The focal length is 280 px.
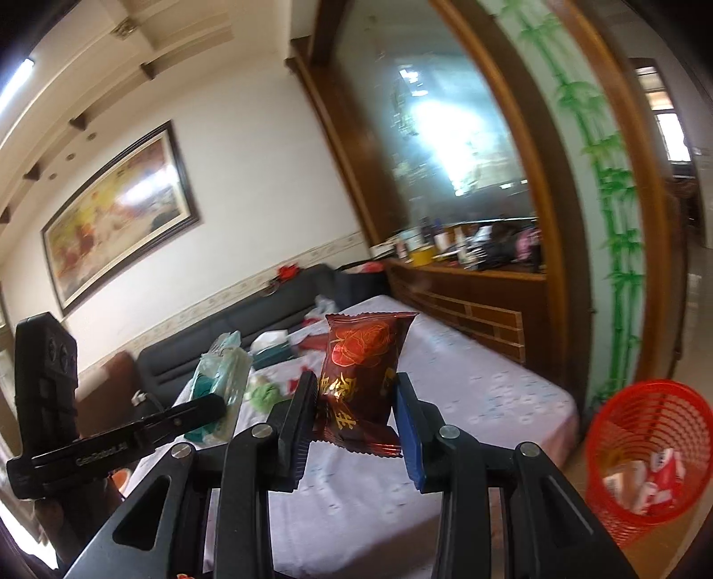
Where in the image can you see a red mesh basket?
[646, 459]

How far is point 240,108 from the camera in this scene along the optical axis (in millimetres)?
1666

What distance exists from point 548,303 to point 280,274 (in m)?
1.766

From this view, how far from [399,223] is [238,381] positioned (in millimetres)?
1490

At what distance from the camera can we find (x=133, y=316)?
1812 millimetres

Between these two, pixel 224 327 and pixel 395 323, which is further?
pixel 224 327

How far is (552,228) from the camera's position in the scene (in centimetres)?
41.9

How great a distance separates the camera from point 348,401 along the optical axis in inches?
3.81

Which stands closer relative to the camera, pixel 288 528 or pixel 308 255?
pixel 288 528

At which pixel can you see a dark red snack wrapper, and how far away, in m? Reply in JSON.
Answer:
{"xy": [363, 365], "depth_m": 0.100}

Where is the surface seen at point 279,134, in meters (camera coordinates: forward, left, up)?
(1.791, 0.570, 1.372)

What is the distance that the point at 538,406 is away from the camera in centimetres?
30.7

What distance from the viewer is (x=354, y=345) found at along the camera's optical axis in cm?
10.4

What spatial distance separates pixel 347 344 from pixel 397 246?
1.211m

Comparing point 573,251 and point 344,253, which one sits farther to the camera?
point 344,253

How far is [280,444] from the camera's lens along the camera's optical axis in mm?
71

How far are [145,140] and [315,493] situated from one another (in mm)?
2720

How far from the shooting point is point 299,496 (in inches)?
12.82

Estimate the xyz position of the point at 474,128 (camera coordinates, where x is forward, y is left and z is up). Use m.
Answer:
(0.616, -0.363, 0.531)
